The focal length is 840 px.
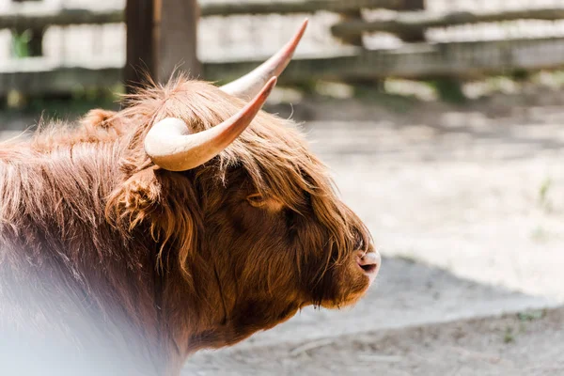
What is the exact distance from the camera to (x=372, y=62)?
1112 centimetres

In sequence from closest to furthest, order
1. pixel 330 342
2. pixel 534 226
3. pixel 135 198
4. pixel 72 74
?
1. pixel 135 198
2. pixel 330 342
3. pixel 534 226
4. pixel 72 74

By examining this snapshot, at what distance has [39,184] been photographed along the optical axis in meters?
2.86

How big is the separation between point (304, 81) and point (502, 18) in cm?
291

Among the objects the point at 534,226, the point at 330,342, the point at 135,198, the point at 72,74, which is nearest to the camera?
the point at 135,198

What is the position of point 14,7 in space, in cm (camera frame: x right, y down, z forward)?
(-330, -222, 1036)

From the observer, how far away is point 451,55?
11297mm

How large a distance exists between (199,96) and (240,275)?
67 cm

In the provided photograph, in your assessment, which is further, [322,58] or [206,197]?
[322,58]

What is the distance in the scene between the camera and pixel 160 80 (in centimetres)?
493

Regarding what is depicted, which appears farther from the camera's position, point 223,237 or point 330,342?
point 330,342

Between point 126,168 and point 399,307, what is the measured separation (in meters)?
2.62

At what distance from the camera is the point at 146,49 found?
4984mm

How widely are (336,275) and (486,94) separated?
355 inches

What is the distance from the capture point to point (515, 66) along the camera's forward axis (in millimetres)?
11523

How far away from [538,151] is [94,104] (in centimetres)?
520

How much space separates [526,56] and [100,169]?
965cm

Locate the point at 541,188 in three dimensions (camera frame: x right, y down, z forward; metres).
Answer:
(2.20, 0.00, 7.08)

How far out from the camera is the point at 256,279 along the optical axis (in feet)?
10.2

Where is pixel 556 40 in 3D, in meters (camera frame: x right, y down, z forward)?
(3.83, -2.05, 11.68)

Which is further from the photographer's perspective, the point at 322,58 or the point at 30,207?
the point at 322,58

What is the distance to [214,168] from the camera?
2.94 meters

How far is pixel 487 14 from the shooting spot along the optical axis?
1138 centimetres
